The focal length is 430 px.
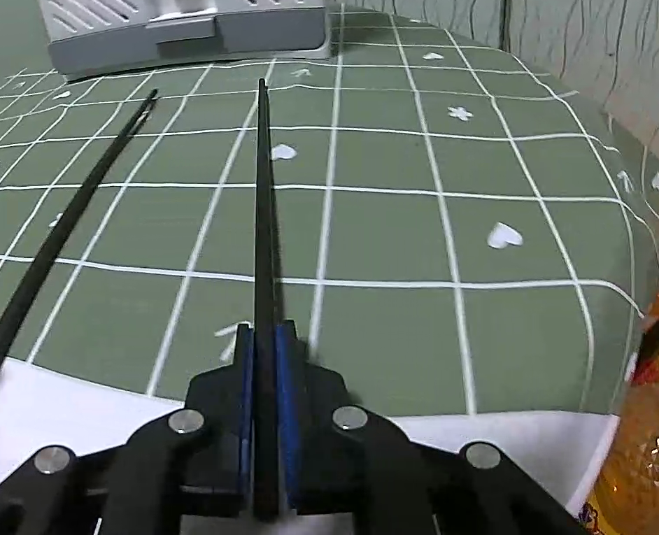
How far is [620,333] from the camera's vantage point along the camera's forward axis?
0.458 feet

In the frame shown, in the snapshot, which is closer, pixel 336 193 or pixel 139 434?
pixel 139 434

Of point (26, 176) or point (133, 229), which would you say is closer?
point (133, 229)

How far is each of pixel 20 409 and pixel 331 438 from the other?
105 millimetres

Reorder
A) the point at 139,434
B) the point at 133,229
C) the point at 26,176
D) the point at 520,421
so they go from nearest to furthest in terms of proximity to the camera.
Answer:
1. the point at 139,434
2. the point at 520,421
3. the point at 133,229
4. the point at 26,176

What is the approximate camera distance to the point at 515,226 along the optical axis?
165mm

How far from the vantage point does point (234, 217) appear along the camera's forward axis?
17.1 cm

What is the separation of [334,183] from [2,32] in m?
0.876

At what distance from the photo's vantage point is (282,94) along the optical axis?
0.247m

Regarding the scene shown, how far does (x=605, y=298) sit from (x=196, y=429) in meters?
0.147

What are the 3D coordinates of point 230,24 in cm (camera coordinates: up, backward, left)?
(17.5, -26.9, 6.7)

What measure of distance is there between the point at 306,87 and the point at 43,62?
0.334 metres

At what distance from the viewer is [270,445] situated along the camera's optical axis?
0.101 metres

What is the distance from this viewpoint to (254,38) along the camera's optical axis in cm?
27.8

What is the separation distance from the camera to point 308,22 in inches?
10.64

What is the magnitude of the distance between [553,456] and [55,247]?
20.1 cm

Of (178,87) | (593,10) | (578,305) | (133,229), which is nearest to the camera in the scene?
(578,305)

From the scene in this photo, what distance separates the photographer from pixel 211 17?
0.262 metres

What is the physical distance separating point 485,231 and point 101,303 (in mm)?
150

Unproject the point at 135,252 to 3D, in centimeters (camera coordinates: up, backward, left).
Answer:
(0.5, -15.8, 7.6)

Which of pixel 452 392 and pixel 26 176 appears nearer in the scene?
pixel 452 392

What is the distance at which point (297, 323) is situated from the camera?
0.454ft

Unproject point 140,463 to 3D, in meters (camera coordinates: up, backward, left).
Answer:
(-0.035, -0.065, 0.032)
